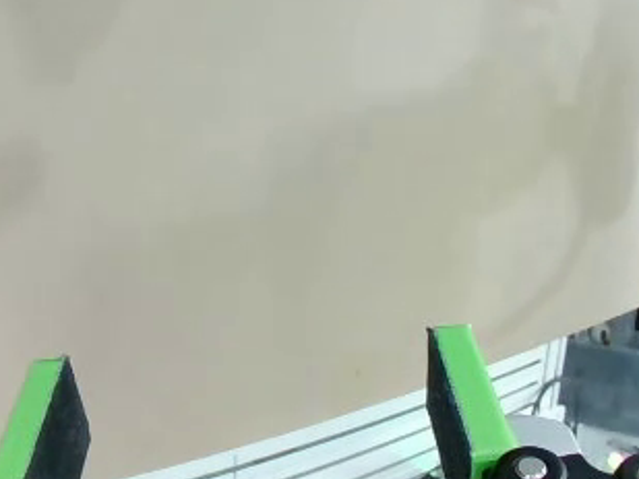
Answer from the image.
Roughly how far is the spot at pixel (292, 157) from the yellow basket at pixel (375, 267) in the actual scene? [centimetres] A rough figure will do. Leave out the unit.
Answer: not in the image
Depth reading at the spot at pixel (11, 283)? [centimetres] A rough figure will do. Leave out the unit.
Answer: 33
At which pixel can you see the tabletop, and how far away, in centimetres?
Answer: (156, 67), 36 centimetres
